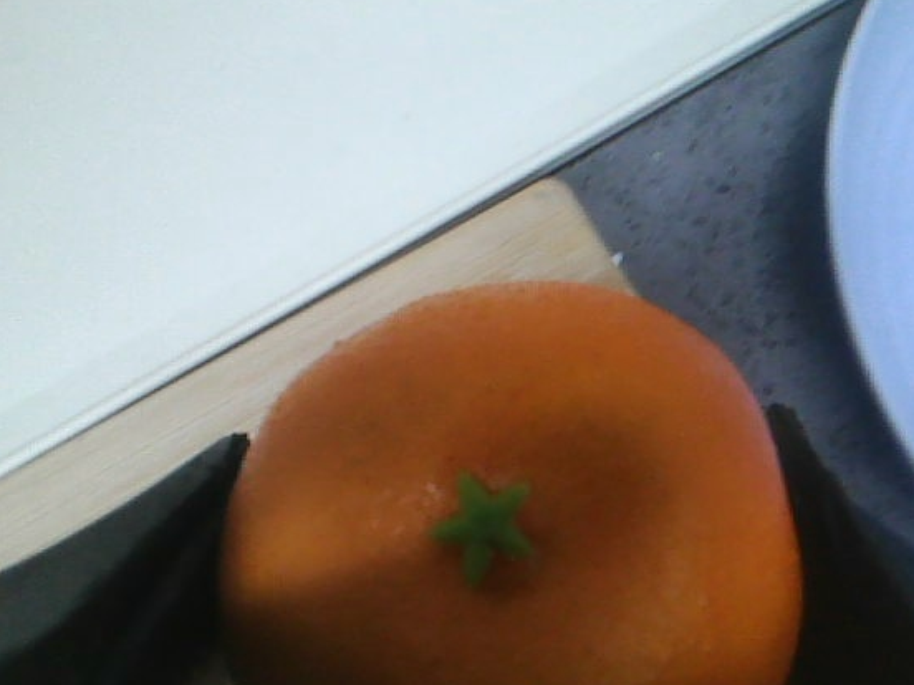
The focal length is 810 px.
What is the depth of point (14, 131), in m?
0.214
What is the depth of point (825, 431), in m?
0.187
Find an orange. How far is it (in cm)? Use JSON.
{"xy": [636, 636], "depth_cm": 7.7}
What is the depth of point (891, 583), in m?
0.080
